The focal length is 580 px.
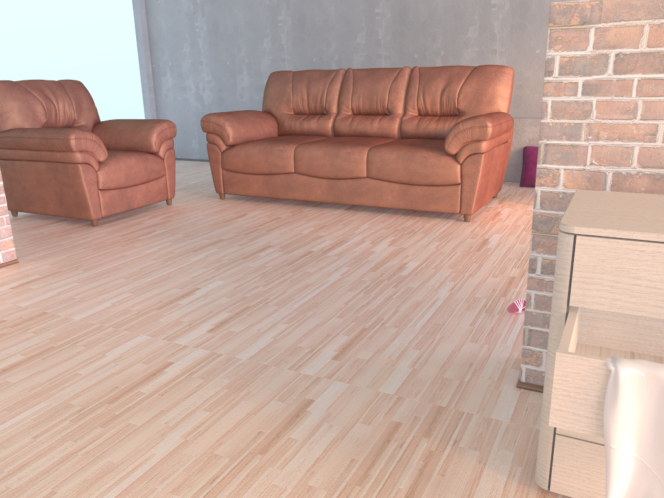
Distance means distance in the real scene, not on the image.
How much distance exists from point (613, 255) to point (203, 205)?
11.7ft

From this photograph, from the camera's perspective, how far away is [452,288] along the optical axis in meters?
2.51

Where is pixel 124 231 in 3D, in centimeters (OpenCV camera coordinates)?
(-129, -11, 357)

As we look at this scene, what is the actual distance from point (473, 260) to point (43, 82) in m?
3.28

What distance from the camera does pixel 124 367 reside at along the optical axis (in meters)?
1.87

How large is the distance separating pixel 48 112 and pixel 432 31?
10.5ft

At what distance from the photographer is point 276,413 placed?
160 centimetres

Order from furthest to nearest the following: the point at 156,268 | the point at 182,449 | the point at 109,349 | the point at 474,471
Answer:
the point at 156,268 → the point at 109,349 → the point at 182,449 → the point at 474,471

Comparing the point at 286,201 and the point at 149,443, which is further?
the point at 286,201

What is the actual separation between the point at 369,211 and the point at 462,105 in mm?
1035

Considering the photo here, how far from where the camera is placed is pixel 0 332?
2.16 meters

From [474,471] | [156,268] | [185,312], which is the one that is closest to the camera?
[474,471]

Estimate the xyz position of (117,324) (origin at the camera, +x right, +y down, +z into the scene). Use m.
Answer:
(-0.82, 0.29, 2.20)

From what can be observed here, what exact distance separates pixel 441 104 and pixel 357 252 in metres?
1.71

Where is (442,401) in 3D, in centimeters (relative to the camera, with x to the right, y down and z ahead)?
(32, 43, 164)

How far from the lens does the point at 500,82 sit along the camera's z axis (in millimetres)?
4036

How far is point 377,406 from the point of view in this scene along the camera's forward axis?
1.62 meters

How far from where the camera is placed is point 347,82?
179 inches

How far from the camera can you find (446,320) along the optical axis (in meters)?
2.18

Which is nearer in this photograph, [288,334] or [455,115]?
[288,334]

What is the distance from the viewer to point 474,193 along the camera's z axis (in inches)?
139

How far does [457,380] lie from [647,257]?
826mm

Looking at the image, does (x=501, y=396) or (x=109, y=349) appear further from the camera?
(x=109, y=349)
